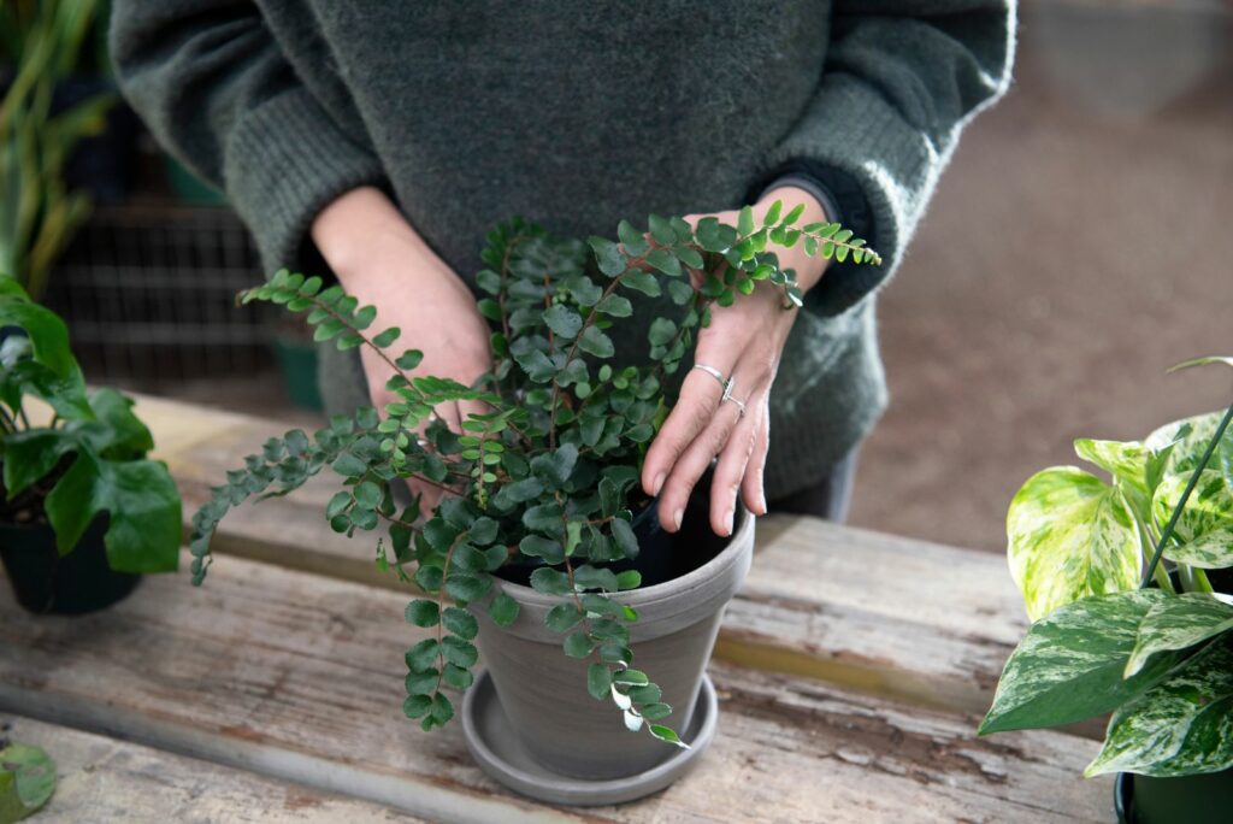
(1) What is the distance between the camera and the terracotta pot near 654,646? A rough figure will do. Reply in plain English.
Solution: By my estimate, the terracotta pot near 654,646 is 111 centimeters from the camera.
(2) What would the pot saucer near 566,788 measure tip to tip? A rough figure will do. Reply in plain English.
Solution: The estimate for the length of the pot saucer near 566,788 is 15 centimeters.
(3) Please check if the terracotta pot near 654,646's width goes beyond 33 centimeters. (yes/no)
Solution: No
